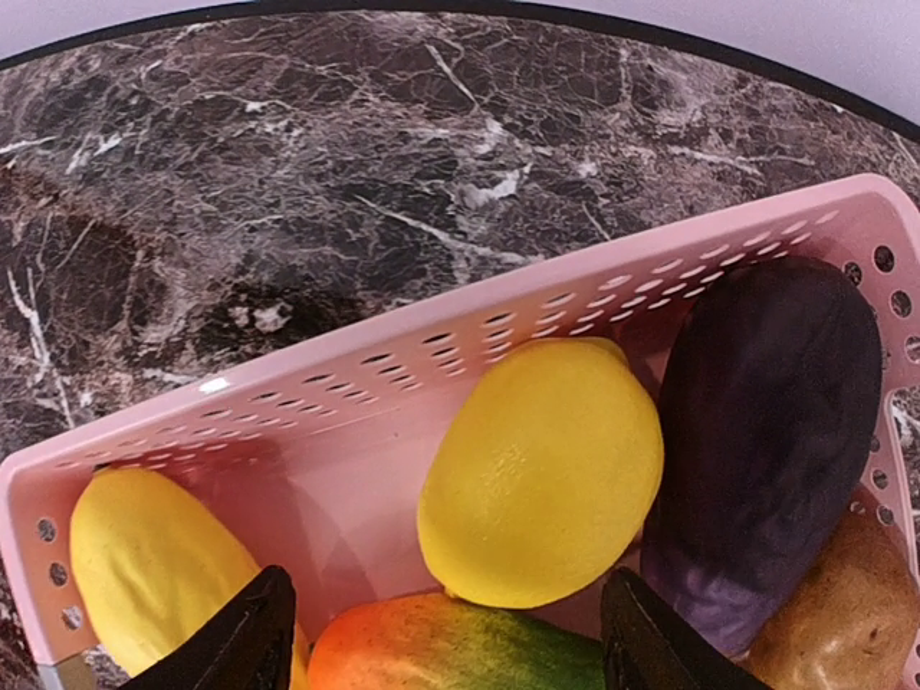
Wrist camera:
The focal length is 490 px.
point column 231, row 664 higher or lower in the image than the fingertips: Lower
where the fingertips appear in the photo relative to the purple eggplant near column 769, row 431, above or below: Below
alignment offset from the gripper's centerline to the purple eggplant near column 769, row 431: 8.3 centimeters to the right, then 2.1 centimeters up
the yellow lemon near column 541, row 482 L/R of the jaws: Right
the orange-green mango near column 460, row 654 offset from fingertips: 0.4 centimeters to the right, then 4.5 centimeters down, then 1.0 centimeters forward
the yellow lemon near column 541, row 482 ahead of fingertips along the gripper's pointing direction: 2.8 centimeters
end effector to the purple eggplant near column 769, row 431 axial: 2.5 centimeters
